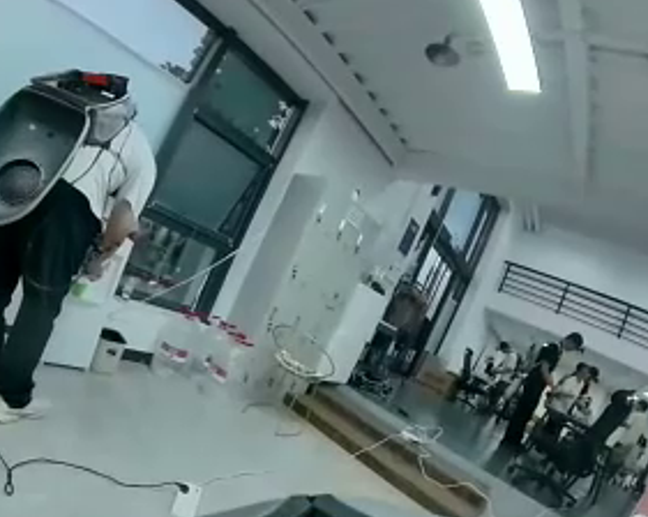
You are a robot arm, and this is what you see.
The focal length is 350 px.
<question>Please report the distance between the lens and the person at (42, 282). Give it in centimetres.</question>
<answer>108.8</answer>
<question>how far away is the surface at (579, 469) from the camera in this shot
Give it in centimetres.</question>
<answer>232.1</answer>
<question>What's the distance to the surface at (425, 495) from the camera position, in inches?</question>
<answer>81.7</answer>
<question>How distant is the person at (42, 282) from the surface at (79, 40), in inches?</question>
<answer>74.3</answer>
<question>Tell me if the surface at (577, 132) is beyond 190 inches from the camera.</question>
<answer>No</answer>
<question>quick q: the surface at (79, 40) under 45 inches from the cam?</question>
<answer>No</answer>
